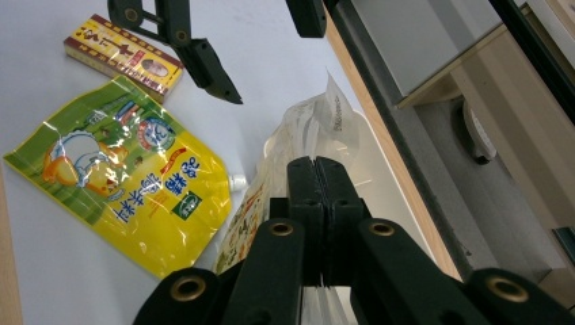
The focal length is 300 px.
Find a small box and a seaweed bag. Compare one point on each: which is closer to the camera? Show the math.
Small box: pixel (102, 45), depth ≈ 34.5 cm
Seaweed bag: pixel (113, 159), depth ≈ 30.4 cm
Compare the depths: 30.4 < 34.5
Closer: seaweed bag
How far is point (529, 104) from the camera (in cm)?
113.4
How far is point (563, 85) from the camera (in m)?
0.78
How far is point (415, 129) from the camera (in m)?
1.59
